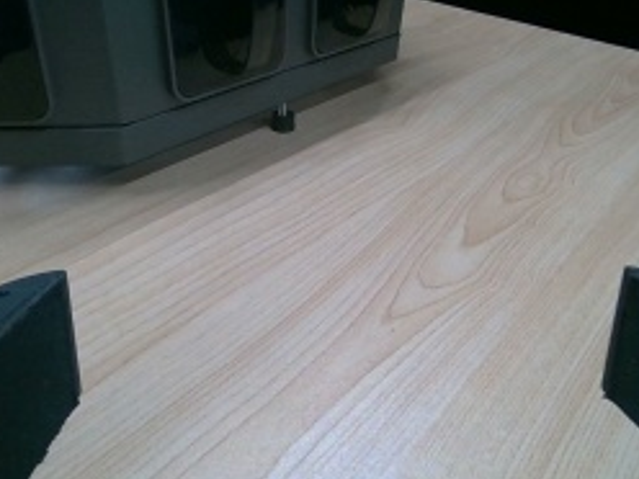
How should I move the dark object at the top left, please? Lift it steadily; please don't drag it.
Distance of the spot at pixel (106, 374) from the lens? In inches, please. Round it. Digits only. 8
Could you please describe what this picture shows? It shows a light surface with a wood-grain pattern, with a dark grey, angular object with framed panels standing on it at the top left and the gripper's dark fingers at the left and right edges.
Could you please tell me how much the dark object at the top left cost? I'm sorry, but the photo doesn't show what it cost.
